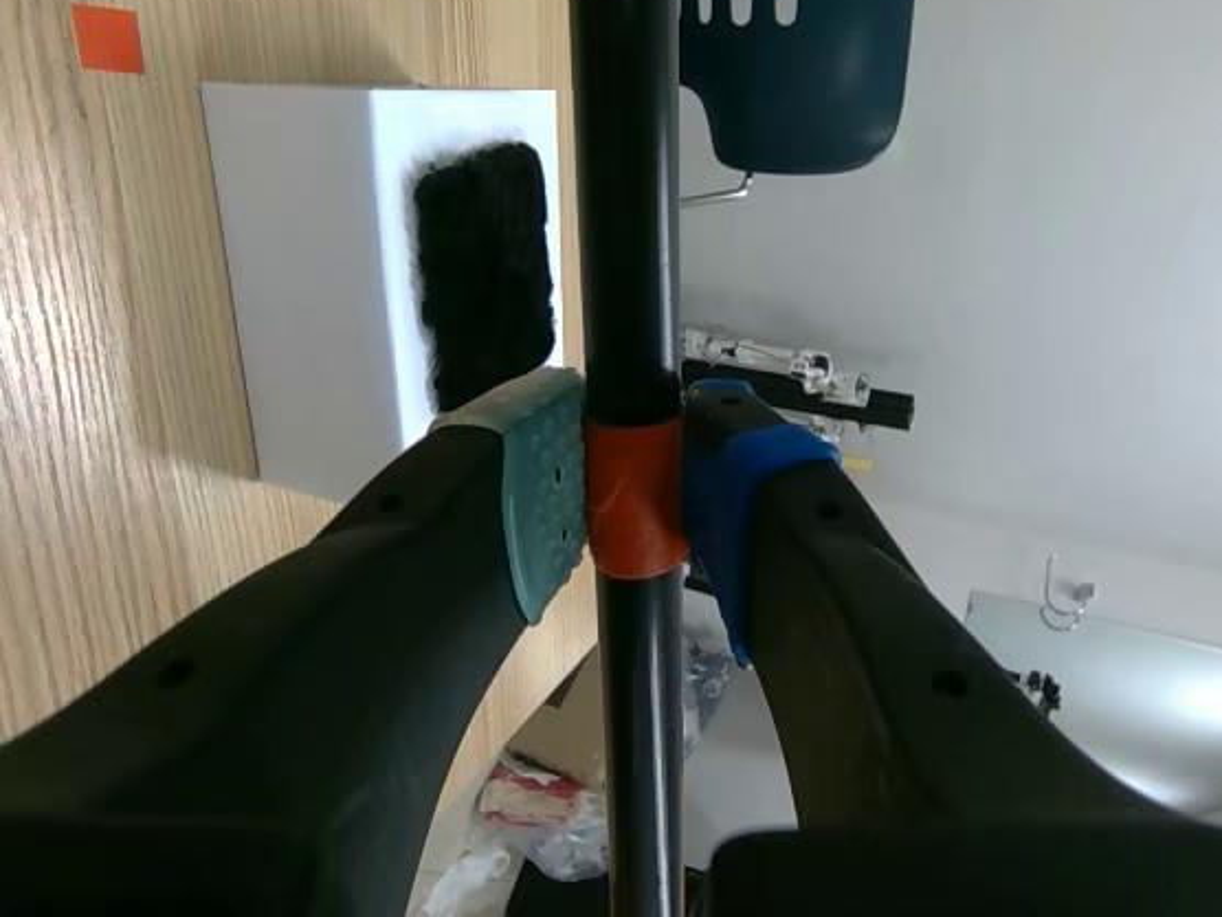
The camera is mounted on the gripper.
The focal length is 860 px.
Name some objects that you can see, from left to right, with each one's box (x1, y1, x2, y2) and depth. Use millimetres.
orange square sticker: [73, 4, 143, 75], 265 mm
white box: [202, 84, 563, 501], 286 mm
clear plastic bag: [684, 633, 732, 756], 2299 mm

